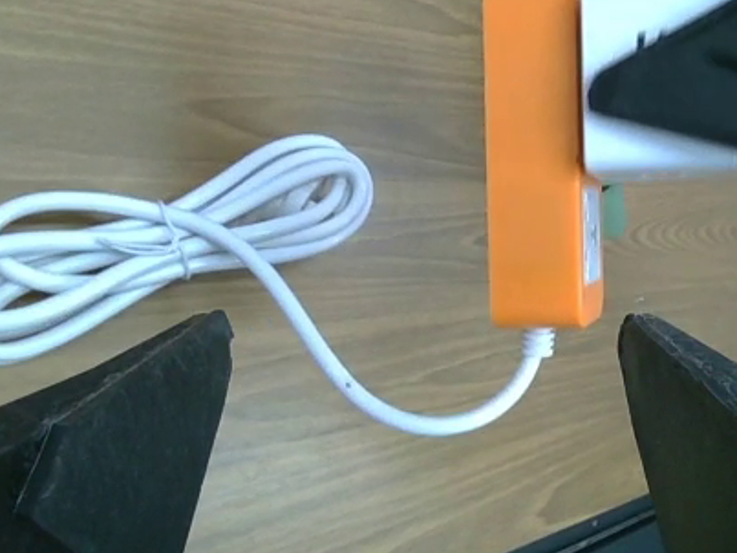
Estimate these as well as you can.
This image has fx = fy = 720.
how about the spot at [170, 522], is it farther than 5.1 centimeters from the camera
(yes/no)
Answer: Yes
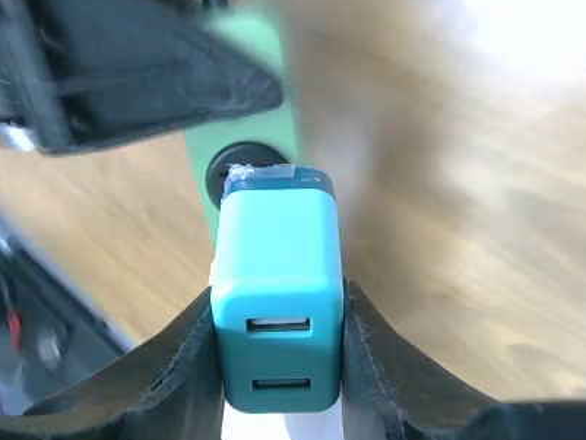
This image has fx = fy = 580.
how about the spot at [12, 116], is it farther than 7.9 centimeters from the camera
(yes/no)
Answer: Yes
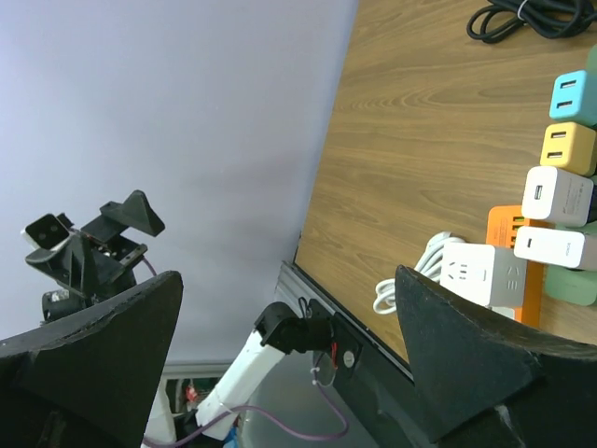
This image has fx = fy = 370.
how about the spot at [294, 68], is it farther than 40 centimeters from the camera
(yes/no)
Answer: Yes
